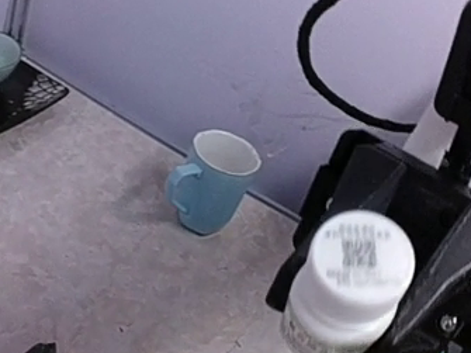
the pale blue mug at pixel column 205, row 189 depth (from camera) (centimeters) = 55.2
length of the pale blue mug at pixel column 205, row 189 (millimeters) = 129
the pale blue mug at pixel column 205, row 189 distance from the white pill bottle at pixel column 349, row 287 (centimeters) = 45.6
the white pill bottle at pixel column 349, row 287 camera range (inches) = 4.2
